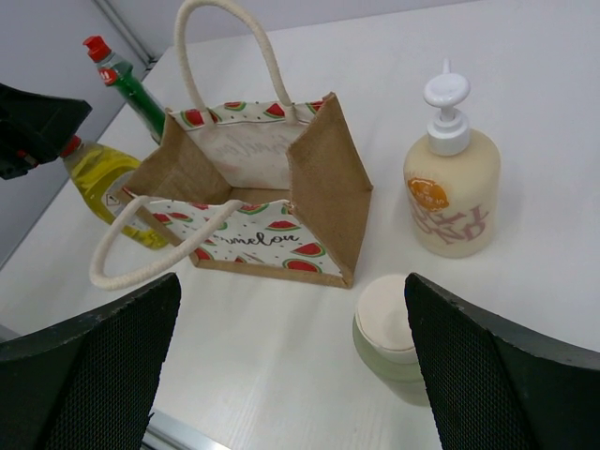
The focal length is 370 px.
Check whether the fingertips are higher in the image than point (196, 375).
Yes.
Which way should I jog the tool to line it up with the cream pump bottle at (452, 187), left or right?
Right.
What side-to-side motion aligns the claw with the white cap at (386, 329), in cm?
5.4 centimetres right.
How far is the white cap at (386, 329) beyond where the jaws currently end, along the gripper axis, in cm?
Approx. 1.1 centimetres.
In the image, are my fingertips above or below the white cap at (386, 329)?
Above.
